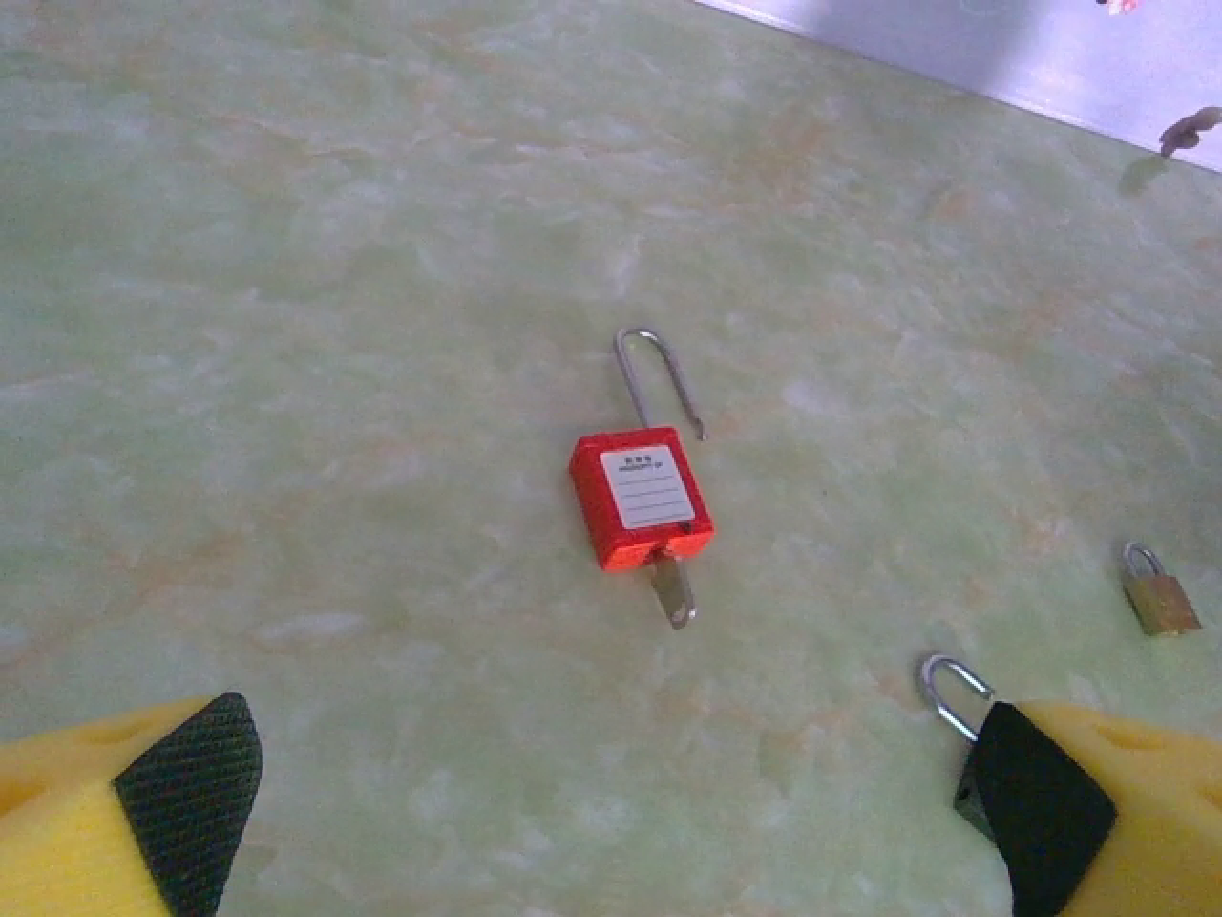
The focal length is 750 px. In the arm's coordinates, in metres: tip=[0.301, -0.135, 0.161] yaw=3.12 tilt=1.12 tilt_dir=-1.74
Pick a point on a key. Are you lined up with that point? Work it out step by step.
Key: pixel (674, 591)
Where the gripper would land, going straight down: (465, 833)
Error right in the picture ≈ 0.060 m
Error up in the picture ≈ 0.077 m
Picture right, in the arm's axes = (cos(yaw), sin(yaw)) = (cos(3.12), sin(3.12)) = (-1.000, 0.022)
Picture up, in the arm's axes = (-sin(yaw), cos(yaw)) = (-0.022, -1.000)
Move = error right × picture right + error up × picture up = 0.060 × (-1.000, 0.022) + 0.077 × (-0.022, -1.000) = (-0.062, -0.076) m
New position = tip + move = (0.301, -0.135) + (-0.062, -0.076) = (0.239, -0.211) m
Distance to move = √((-0.062)² + (-0.076)²) = 0.098 m
Lined up (within 0.02 m)? 0.098 ≥ 0.02, so no
